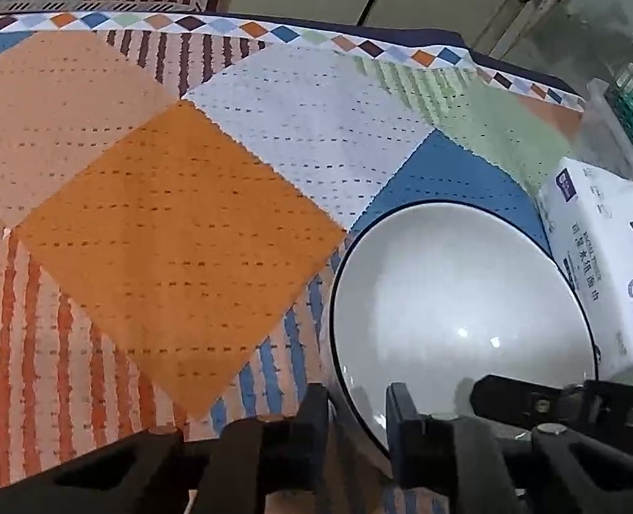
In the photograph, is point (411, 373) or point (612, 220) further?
point (612, 220)

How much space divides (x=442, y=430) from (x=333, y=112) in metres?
0.23

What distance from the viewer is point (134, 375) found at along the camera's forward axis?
18.4cm

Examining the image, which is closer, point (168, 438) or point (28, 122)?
point (168, 438)

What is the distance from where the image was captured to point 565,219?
0.901 feet

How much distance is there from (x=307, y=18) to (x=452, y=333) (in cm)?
107.0

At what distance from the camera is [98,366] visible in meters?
0.18

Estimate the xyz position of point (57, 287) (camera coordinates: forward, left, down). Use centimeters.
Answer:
(19.1, 11.2, 1.2)

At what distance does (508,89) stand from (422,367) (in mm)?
303

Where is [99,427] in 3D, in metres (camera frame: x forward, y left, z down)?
(0.168, 0.084, 0.064)

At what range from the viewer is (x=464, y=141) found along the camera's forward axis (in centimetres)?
32.2

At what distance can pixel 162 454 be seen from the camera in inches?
3.24

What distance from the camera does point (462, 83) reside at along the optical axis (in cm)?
35.0

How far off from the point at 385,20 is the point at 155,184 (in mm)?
1070

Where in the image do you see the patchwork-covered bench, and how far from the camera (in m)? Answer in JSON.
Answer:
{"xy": [149, 243], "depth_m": 0.215}

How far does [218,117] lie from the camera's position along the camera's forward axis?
0.27m

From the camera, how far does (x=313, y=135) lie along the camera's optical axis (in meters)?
0.28

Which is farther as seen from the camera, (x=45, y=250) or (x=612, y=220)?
(x=612, y=220)

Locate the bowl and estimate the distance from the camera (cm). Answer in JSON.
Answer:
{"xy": [455, 296], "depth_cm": 20.0}
